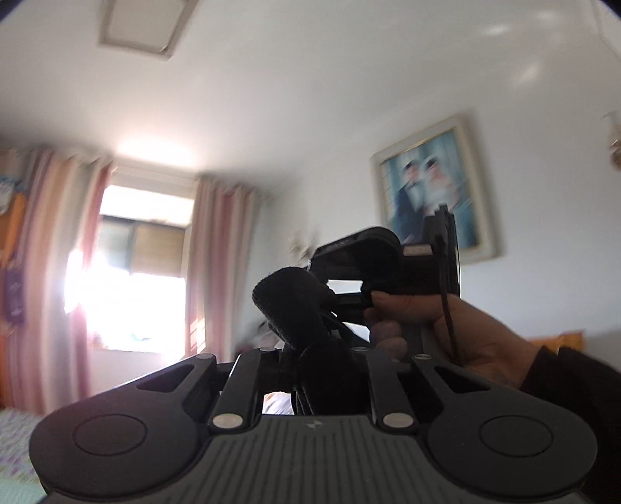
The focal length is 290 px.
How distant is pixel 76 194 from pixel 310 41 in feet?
7.321

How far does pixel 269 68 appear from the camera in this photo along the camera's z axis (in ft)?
4.583

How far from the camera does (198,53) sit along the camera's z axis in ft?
3.964

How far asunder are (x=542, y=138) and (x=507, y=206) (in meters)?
0.420

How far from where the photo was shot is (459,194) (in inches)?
54.32

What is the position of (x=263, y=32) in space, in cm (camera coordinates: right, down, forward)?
(-26.5, -122.8, 112.4)

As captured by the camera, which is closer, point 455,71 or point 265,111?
point 455,71

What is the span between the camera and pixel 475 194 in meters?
1.303

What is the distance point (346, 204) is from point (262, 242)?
1.191 meters

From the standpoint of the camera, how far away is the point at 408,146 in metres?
1.656

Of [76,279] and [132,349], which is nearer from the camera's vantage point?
[76,279]

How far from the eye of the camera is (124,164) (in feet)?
7.227

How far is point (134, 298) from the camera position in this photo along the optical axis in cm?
257.0

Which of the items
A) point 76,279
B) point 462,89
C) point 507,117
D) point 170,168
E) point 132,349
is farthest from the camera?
point 170,168

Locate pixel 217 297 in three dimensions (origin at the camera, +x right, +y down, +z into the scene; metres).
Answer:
(-0.873, 0.258, 2.523)

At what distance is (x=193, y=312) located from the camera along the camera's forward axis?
2384 mm

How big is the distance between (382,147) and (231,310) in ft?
6.114

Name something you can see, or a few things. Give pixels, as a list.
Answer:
- black garment [299,306]
